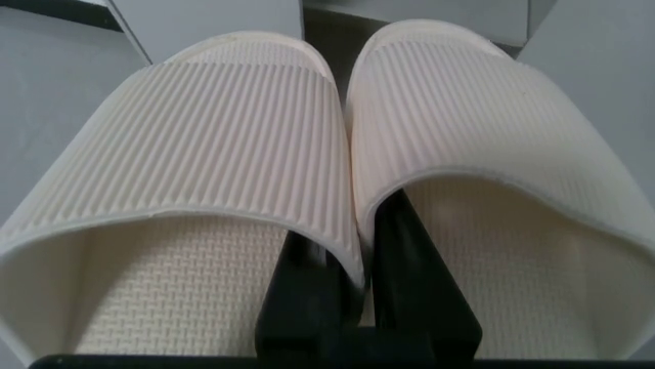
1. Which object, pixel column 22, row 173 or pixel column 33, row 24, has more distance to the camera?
pixel column 33, row 24
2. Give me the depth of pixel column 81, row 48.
0.944 metres
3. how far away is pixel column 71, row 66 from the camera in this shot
0.921 metres
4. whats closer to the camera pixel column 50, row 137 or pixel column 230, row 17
pixel column 230, row 17
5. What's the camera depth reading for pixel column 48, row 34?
0.967 metres
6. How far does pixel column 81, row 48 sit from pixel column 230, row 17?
0.804 metres
